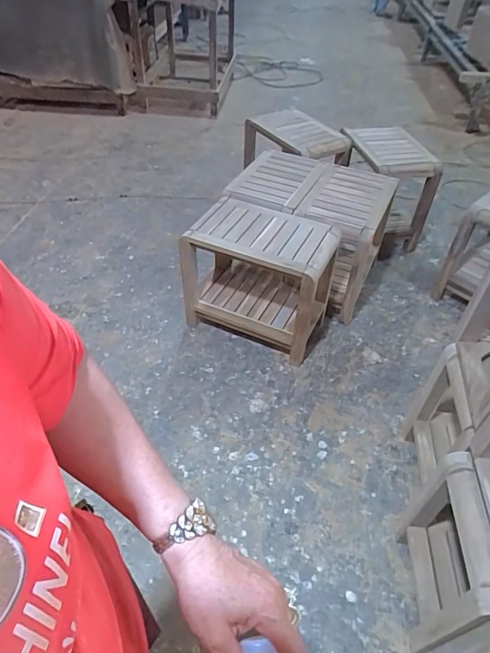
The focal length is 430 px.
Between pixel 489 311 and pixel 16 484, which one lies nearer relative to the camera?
pixel 16 484

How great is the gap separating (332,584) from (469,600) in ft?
1.40

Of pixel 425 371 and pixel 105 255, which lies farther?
pixel 105 255

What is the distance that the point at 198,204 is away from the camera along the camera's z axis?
100.56 inches

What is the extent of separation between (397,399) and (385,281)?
2.222ft

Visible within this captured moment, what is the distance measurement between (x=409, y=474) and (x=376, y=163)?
1.41 metres

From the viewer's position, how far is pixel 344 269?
1907mm

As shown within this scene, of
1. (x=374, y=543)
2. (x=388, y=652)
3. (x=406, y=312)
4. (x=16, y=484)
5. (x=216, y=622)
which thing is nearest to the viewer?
(x=16, y=484)

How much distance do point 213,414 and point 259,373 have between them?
24.3 centimetres

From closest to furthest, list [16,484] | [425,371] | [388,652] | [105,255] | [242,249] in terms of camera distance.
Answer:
[16,484], [388,652], [242,249], [425,371], [105,255]

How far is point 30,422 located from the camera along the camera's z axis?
23.3 cm

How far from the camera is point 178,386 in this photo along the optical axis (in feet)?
5.24

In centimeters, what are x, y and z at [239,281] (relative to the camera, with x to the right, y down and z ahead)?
(-2.4, -19.3, 184.5)

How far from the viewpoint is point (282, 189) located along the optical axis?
1765 mm

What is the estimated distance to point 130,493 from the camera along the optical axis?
1.224 feet

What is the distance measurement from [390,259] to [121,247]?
1343 millimetres

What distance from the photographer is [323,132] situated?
6.909 feet

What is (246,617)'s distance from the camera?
0.34 m

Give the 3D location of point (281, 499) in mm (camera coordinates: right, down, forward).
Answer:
(109, 520, 1306)

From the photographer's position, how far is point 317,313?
1672 mm

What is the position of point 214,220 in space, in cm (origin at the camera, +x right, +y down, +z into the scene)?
(-10.7, -37.7, 154.5)

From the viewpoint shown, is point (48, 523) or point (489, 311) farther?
point (489, 311)

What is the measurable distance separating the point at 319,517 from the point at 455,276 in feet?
3.96
